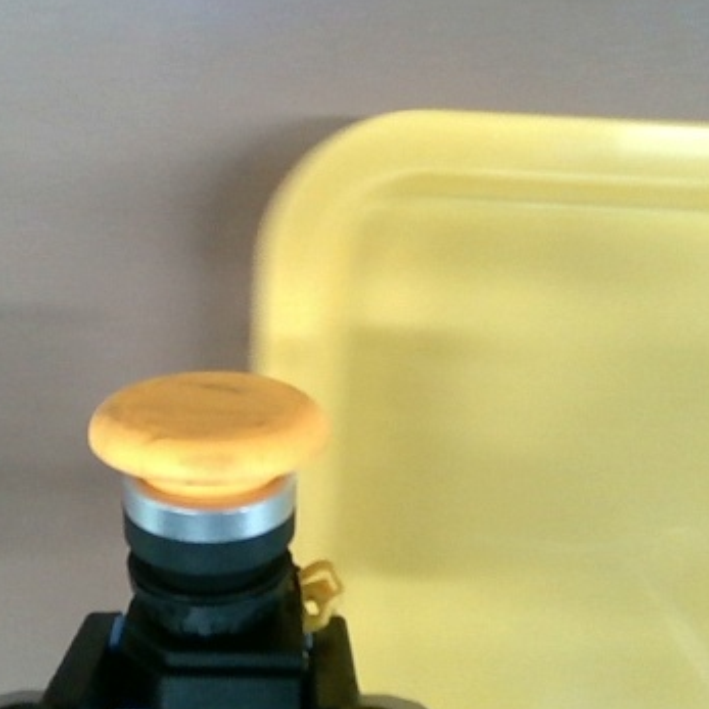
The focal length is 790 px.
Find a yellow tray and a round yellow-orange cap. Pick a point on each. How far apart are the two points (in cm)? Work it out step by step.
Yellow tray: at (609, 356), depth ~ 23.2 cm
Round yellow-orange cap: at (211, 438), depth ~ 11.8 cm
Difference in the image plane ~ 10.9 cm
Depth difference = 23.2 - 11.8 = 11.4 cm
Distance = sqrt(difference in the image plane**2 + depth difference**2) = sqrt(10.9**2 + 11.4**2) = 15.8 cm
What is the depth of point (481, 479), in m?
0.25
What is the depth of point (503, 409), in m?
0.24
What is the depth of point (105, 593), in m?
0.26
